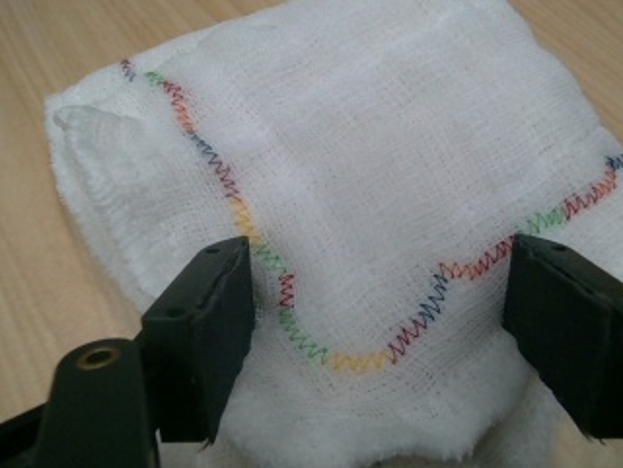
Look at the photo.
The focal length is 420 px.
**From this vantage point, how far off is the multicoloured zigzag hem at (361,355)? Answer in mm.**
88 mm

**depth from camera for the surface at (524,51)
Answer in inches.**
4.9 in

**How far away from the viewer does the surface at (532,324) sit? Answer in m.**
0.080 m

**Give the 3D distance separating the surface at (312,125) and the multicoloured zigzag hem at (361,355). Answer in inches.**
2.3 in

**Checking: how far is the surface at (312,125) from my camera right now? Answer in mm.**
109 mm

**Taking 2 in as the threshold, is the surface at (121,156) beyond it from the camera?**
Yep

